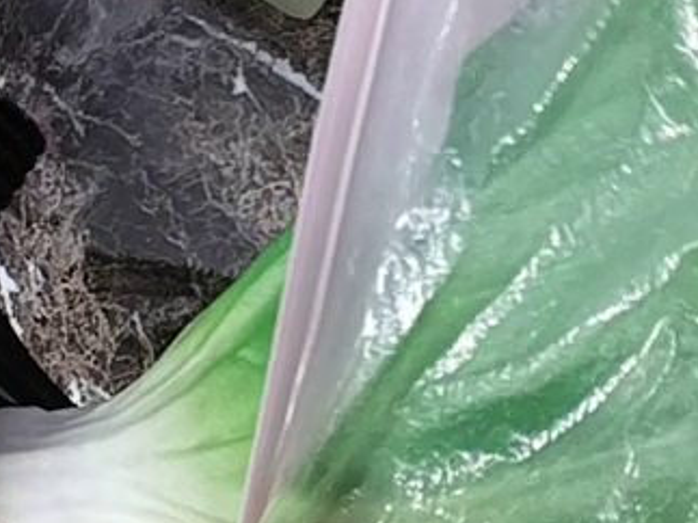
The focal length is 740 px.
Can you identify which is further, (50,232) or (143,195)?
(50,232)

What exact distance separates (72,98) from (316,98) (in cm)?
13.4

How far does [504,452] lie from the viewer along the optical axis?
171 mm

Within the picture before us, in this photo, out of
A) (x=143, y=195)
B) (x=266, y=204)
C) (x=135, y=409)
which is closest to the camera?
(x=135, y=409)

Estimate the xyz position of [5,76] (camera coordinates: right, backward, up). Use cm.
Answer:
(-17.8, -34.9, 9.7)

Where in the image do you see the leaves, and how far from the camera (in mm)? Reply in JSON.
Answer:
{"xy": [597, 374], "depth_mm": 167}

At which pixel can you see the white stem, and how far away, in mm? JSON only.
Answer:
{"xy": [100, 483], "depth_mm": 152}

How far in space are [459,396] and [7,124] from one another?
0.379 ft

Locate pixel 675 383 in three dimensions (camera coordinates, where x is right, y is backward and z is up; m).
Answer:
(0.077, -0.161, -0.029)

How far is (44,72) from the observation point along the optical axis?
0.333 metres

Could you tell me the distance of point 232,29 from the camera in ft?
0.909

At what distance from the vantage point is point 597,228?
0.168 meters

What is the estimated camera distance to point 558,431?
168mm

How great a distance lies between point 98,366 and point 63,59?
0.151m

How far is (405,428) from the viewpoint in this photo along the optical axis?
0.563 ft

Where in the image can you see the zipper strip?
(349, 115)

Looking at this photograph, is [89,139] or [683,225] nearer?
[683,225]

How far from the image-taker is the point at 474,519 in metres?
0.173

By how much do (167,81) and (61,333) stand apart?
116 mm

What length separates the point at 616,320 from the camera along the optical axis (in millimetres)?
167
